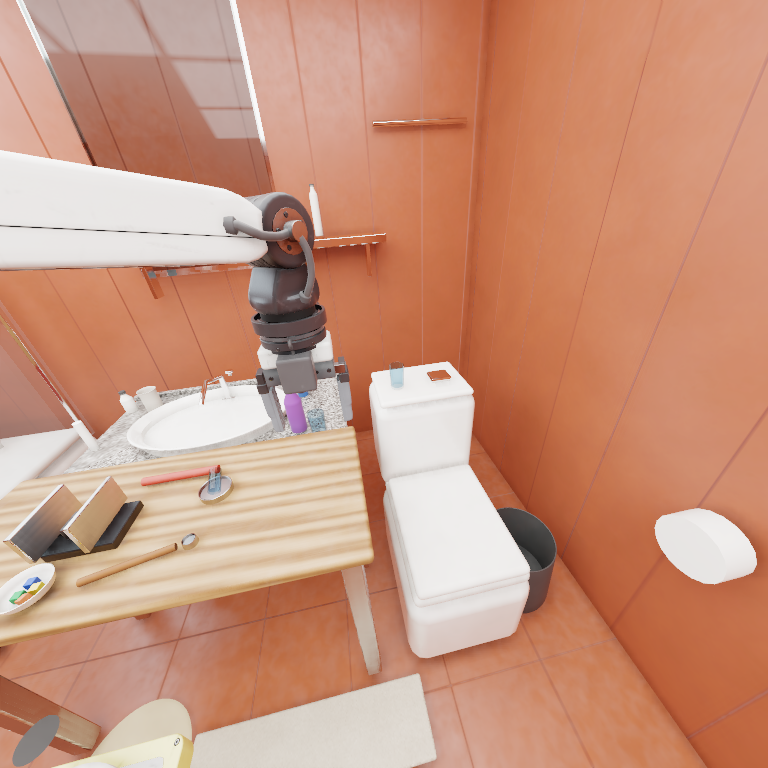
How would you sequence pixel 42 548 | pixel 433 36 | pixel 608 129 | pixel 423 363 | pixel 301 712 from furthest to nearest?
pixel 423 363, pixel 433 36, pixel 301 712, pixel 608 129, pixel 42 548

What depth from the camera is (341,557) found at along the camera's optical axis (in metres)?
0.67

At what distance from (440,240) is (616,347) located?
1153mm

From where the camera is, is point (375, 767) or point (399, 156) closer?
point (375, 767)

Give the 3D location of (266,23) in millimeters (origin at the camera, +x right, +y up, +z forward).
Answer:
(-485, 1487, 1207)

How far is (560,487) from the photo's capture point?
131.8 centimetres

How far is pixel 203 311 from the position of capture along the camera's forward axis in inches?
66.53

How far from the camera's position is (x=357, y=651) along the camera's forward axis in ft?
3.76

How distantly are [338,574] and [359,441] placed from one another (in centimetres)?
94.7

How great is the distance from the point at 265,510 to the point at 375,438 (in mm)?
665

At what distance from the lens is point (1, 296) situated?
1487 millimetres

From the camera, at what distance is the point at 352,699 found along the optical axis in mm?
1018

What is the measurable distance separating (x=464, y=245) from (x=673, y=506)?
61.04 inches

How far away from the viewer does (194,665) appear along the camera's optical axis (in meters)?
1.14

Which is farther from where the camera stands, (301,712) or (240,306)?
(240,306)

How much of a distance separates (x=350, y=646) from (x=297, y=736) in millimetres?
277

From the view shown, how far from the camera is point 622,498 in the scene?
100.9 centimetres

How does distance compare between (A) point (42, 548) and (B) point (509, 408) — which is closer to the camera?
(A) point (42, 548)

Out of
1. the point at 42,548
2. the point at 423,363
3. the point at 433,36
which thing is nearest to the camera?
the point at 42,548

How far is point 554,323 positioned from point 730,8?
797 millimetres

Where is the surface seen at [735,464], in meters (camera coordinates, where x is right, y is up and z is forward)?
(0.831, -0.190, 0.692)

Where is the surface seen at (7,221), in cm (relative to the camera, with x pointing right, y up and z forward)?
(-15.7, 6.8, 12.2)

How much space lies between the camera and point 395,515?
46.31 inches
